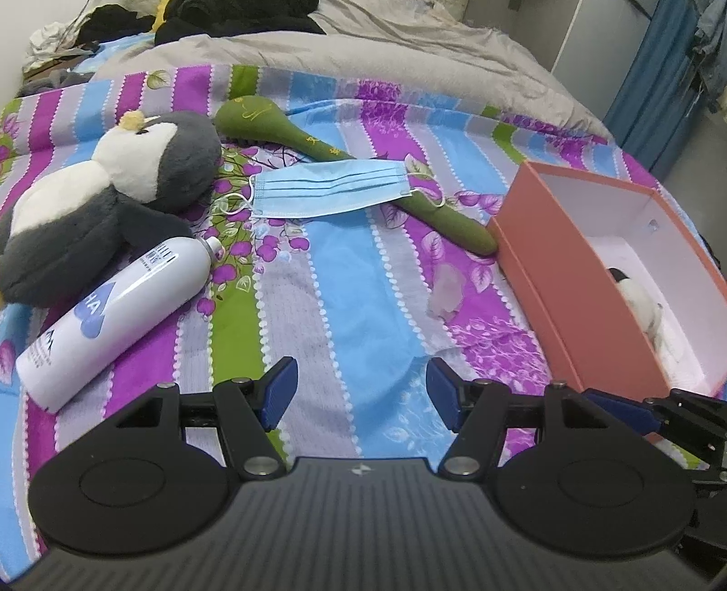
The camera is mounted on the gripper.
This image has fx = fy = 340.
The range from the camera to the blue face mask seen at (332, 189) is 15 in.
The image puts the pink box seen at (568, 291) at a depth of 11 in.
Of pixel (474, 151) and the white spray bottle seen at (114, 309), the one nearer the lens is the white spray bottle seen at (114, 309).
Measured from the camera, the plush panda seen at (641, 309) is 10 in away.
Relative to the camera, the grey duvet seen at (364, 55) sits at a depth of 21 in.
